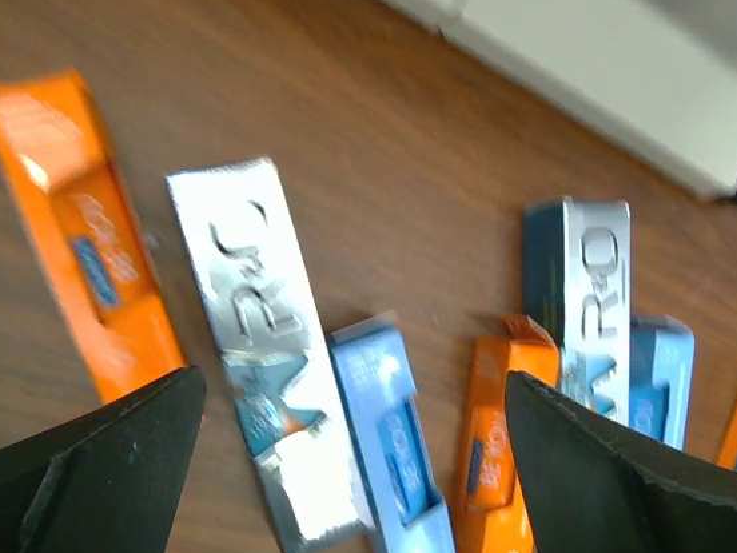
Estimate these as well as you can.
1. what's the forward distance to the orange carton at pixel (47, 135) from the fingertips along the gripper's axis
I need it in centimeters. Answer in JSON.
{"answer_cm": 10.7}
2. How far is the blue carton at pixel (409, 533) displaced sideways from the gripper fingers? I need it in centimeters. Answer in JSON. Use signs: + is right.
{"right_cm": 2.3}
3. Going 5 cm along the direction the fingers point: short of the silver toothpaste carton at pixel (231, 206) still? Answer in JSON.
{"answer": true}
